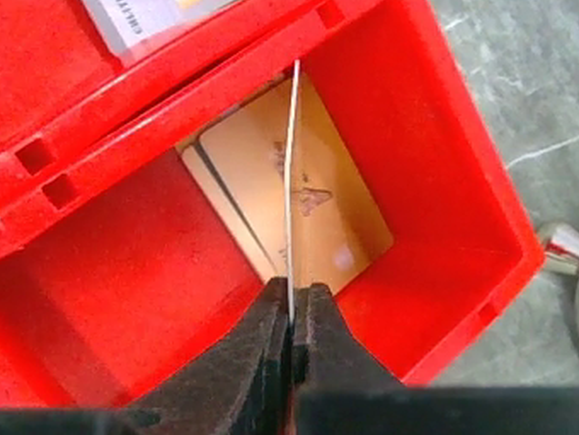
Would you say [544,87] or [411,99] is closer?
[411,99]

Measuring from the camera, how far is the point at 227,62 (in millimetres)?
181

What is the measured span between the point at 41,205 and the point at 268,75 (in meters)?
0.07

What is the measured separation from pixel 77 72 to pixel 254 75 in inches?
3.34

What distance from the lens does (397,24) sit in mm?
209

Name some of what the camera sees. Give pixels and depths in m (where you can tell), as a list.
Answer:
- gold-brown card (338, 208): 0.278 m
- end red bin (448, 132): 0.221 m
- thin card (293, 174)

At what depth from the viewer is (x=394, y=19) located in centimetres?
20.8

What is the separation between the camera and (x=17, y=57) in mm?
227

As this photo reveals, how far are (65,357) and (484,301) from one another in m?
0.14

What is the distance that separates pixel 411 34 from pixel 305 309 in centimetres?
11.7

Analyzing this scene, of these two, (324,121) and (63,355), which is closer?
(63,355)

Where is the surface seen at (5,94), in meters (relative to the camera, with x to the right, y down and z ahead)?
(-0.094, -0.041, 0.225)

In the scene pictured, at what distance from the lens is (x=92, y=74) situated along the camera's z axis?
0.778ft

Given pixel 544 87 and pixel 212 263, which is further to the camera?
pixel 544 87

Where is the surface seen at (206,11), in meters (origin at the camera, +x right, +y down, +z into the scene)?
(-0.029, -0.073, 0.237)

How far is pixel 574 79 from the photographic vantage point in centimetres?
34.9

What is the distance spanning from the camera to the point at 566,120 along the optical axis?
347 millimetres

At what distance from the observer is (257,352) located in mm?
100
